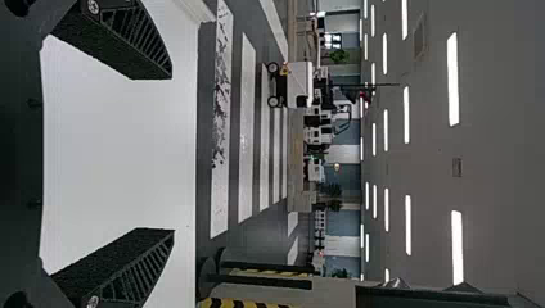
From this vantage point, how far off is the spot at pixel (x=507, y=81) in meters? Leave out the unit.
2.67
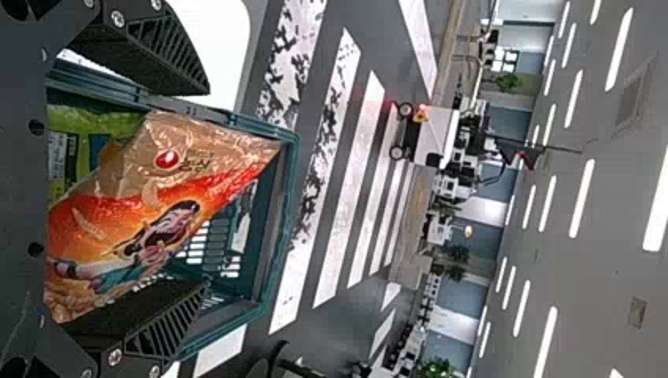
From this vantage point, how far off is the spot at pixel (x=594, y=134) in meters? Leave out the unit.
5.45
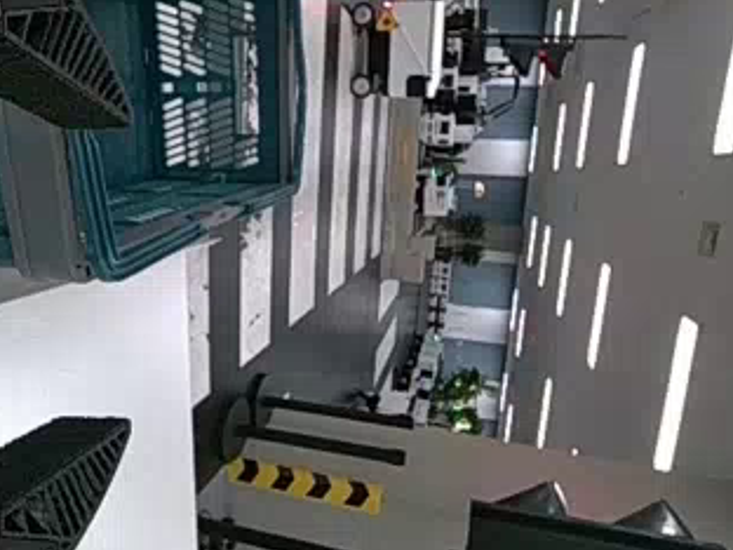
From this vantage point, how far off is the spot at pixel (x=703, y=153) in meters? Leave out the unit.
3.93
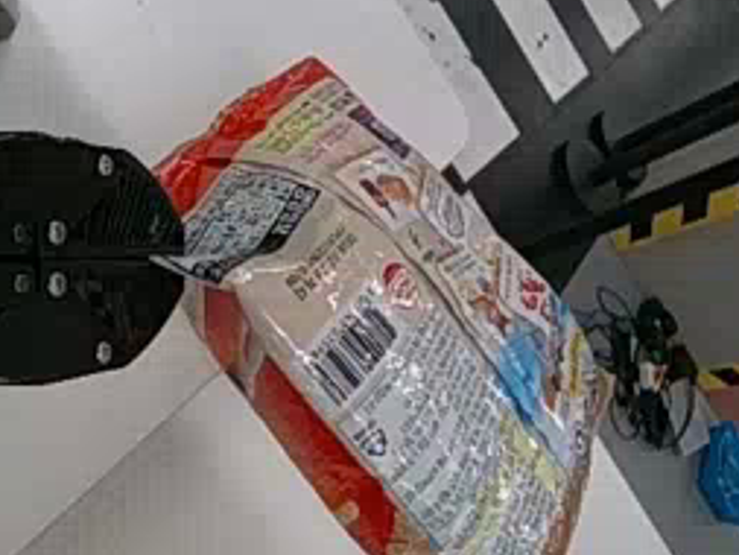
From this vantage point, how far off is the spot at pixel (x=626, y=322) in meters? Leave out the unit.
2.10
